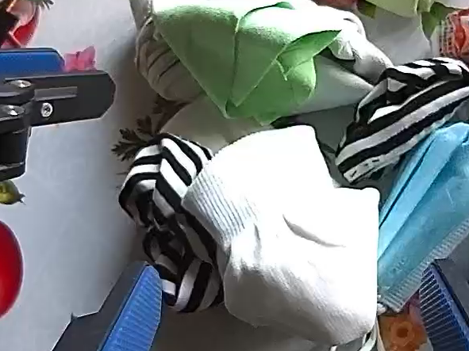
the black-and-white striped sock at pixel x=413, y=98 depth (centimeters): 20.0
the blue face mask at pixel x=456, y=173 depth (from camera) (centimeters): 18.1
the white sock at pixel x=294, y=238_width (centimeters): 6.5
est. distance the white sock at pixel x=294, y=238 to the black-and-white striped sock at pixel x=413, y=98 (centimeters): 7.8
